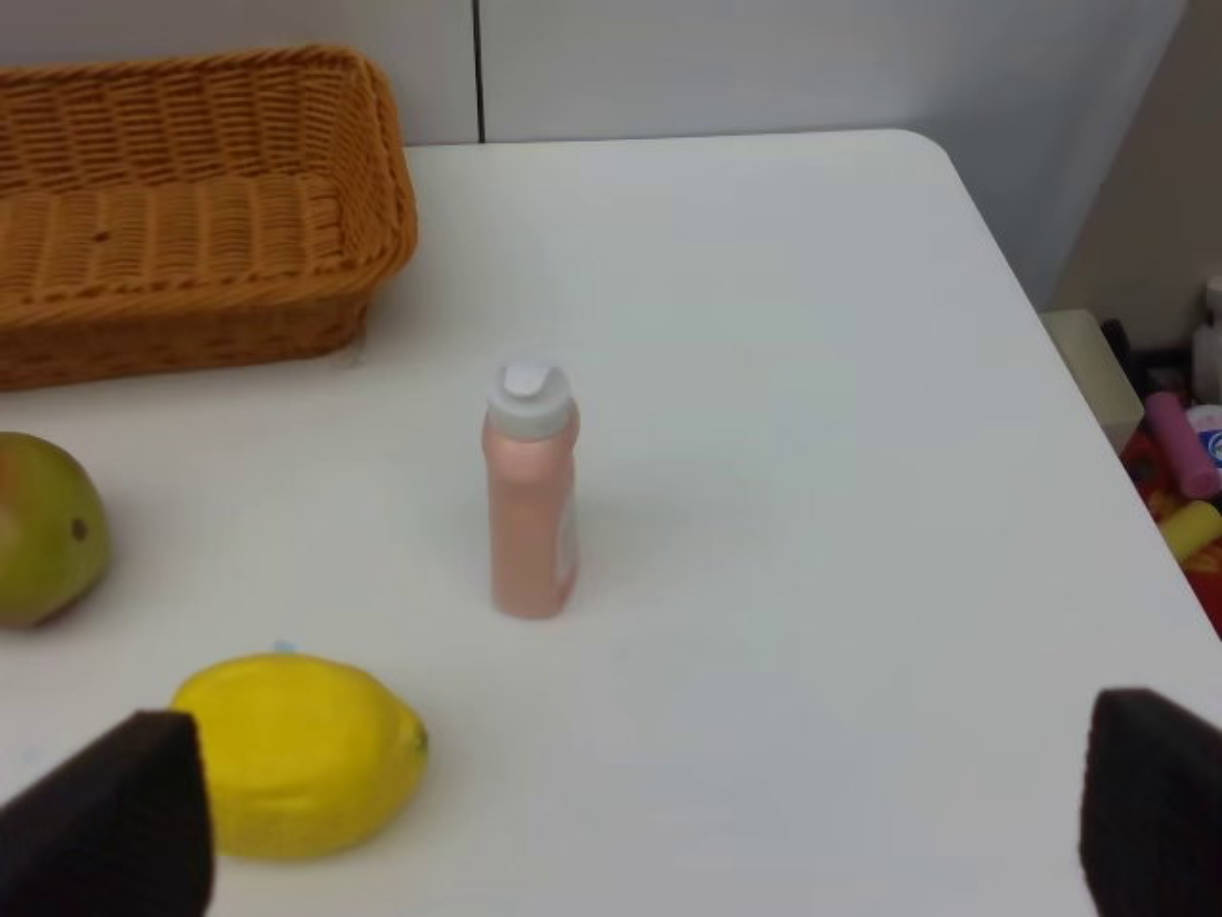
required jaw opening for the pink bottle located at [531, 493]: 1.2 in.
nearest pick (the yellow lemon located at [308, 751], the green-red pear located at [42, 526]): The yellow lemon.
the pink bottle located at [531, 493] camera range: 16.0 in.
